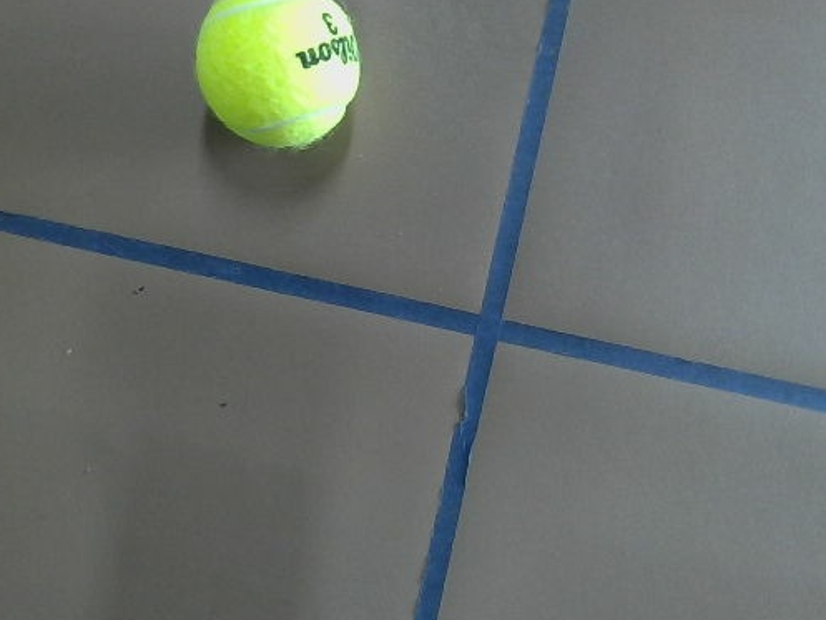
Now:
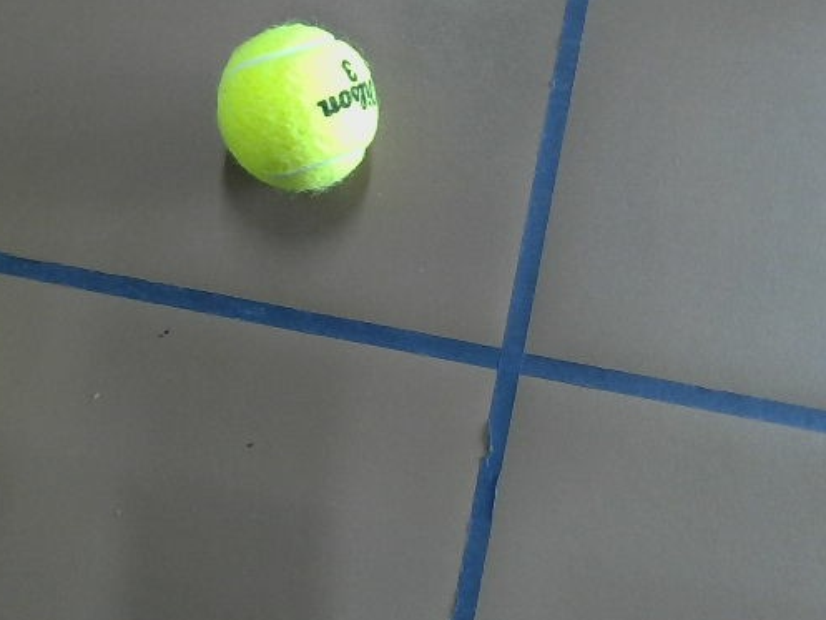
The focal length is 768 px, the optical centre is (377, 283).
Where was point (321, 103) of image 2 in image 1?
[299, 55]
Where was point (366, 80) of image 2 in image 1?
[347, 35]
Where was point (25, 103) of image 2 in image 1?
[4, 54]
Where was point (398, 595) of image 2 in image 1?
[368, 560]
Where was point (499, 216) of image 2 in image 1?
[481, 181]
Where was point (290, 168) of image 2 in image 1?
[267, 122]
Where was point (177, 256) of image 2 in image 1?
[153, 213]
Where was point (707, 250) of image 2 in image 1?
[690, 220]
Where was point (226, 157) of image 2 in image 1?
[206, 112]
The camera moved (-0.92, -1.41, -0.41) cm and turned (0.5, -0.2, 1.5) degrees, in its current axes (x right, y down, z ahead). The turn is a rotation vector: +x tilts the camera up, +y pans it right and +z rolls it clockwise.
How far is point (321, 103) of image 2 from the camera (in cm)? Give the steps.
In image 1: (299, 55)
Lens distortion: small
Corrected for the turn = (299, 55) rotated by (-0.5, 0.2, -1.5) degrees = (296, 64)
Disparity in y = 64 - 103 = -39 px
Pixels from centre = 64 - 283 = -219 px
Depth = (focal length × move down - pixels from centre × move ahead) / disparity = (768 × (-1.41) - (-219) × (-0.41)) / (-39) = (-1082.88 - 89.79) / (-39) = -1172.67 / (-39) = 30.1 cm
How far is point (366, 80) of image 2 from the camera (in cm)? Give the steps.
In image 1: (347, 35)
Lens distortion: small
Corrected for the turn = (347, 35) rotated by (-0.5, 0.2, -1.5) degrees = (343, 43)
Disparity in y = 43 - 80 = -37 px
Pixels from centre = 43 - 283 = -240 px
Depth = (focal length × move down - pixels from centre × move ahead) / disparity = (768 × (-1.41) - (-240) × (-0.41)) / (-37) = (-1082.88 - 98.4) / (-37) = -1181.28 / (-37) = 31.9 cm
